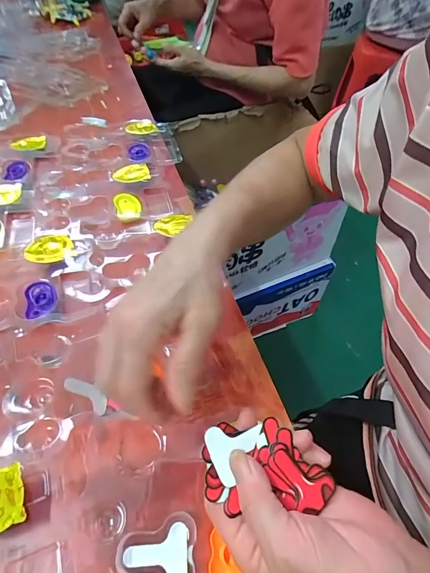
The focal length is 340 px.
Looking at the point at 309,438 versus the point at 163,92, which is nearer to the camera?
the point at 309,438

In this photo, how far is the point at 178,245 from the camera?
24.4cm

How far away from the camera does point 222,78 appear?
0.862m

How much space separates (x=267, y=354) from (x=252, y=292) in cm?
29.1

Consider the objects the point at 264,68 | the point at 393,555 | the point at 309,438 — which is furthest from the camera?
the point at 264,68

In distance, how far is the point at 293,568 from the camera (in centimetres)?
17.0

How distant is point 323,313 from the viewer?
1171mm

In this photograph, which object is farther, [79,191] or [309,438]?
[79,191]

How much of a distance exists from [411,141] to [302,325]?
99.2cm

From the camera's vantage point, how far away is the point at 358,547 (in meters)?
0.177

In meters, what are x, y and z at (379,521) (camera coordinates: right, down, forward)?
(0.096, 0.136, 0.197)

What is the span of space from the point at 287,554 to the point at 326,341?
1.014 m

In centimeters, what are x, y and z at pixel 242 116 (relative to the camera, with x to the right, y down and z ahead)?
(7.7, -46.7, 92.5)

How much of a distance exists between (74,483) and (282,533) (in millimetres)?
180

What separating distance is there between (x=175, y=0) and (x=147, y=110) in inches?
18.58

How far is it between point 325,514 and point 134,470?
14.8 cm

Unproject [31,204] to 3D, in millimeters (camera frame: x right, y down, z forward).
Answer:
(-246, -110, 465)

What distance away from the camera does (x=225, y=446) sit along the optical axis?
221 mm

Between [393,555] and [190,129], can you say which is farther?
[190,129]

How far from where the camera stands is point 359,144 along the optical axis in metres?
0.269

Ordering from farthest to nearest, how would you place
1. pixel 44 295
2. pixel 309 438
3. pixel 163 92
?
pixel 163 92 > pixel 44 295 > pixel 309 438

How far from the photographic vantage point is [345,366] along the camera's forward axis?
1.091 metres

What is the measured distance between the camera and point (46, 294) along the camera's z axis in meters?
0.372
